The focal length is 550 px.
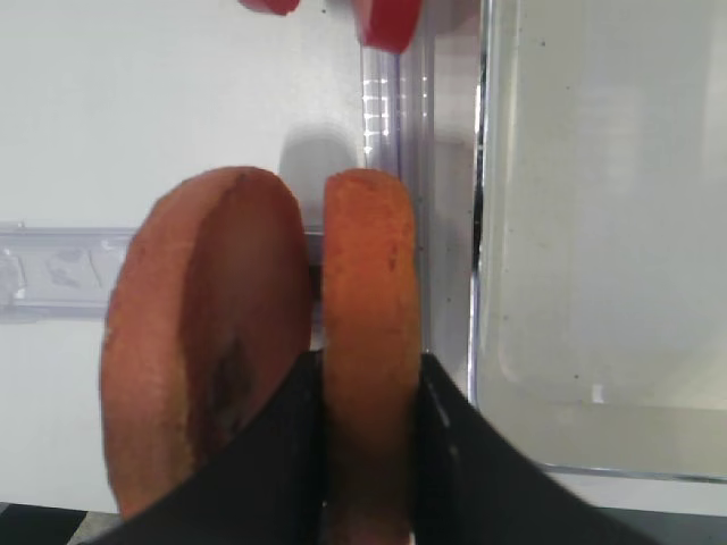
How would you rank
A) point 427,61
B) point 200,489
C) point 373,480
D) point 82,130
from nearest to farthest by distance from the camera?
point 200,489 → point 373,480 → point 427,61 → point 82,130

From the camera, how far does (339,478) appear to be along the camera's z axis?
0.10 meters

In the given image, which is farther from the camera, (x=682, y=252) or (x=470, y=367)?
(x=470, y=367)

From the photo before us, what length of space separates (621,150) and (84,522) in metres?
0.26

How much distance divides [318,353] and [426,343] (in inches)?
3.27

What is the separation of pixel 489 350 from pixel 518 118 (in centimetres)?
7.8

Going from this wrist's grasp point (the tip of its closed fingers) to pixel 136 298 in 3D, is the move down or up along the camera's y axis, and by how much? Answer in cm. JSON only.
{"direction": "up", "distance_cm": 1.9}

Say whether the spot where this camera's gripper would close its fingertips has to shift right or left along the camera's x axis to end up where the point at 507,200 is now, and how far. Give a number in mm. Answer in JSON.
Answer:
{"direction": "right", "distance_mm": 43}

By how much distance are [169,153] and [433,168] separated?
88 mm

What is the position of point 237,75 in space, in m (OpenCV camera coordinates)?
(-0.040, -0.054, 0.176)

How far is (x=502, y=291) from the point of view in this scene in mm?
184

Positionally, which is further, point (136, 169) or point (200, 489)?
point (136, 169)

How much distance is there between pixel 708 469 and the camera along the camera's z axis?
0.570 feet

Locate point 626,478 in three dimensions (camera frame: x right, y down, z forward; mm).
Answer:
(95, 83, 203)

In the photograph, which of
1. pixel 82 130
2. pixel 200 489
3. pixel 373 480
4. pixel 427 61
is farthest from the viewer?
pixel 82 130

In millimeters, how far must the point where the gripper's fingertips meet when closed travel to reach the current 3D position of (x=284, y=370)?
35

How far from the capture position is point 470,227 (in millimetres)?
178

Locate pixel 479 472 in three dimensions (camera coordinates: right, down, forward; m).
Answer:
(0.015, 0.030, 0.073)

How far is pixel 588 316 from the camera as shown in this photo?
0.18 m

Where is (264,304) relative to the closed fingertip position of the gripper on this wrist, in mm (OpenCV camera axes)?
(-25, -14, 13)

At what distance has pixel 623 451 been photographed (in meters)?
0.18

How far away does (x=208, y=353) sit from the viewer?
105 millimetres

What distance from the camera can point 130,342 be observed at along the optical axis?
3.90 inches

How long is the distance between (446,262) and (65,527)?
21.4 cm

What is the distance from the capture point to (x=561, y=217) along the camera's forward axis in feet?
0.57

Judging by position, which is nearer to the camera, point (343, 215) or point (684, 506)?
point (343, 215)
